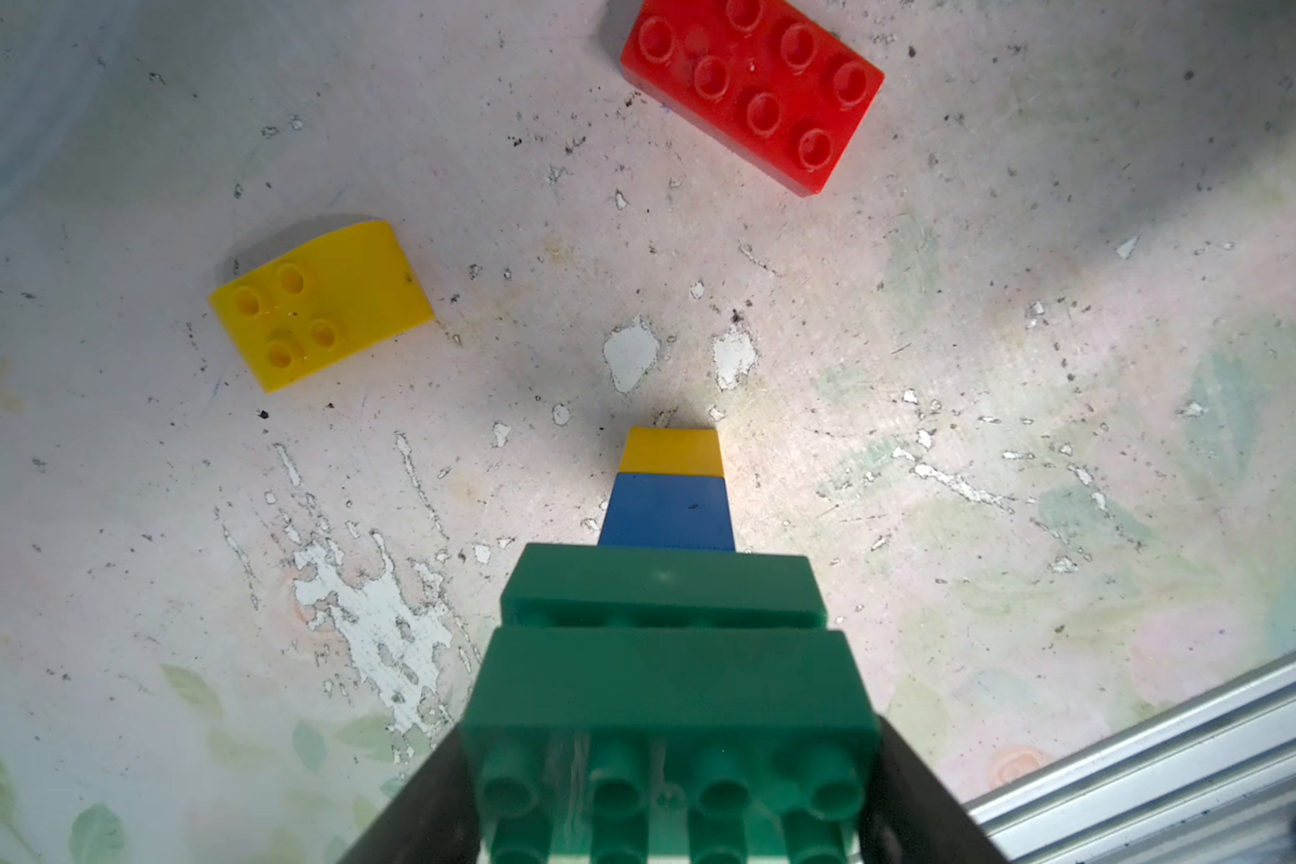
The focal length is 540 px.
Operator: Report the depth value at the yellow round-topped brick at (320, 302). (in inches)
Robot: ~6.3 in
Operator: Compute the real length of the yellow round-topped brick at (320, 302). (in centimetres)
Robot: ~5.8 cm
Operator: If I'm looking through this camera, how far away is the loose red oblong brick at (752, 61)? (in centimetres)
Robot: ~14.1 cm
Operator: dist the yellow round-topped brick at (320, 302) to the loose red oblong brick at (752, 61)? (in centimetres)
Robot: ~14.0 cm
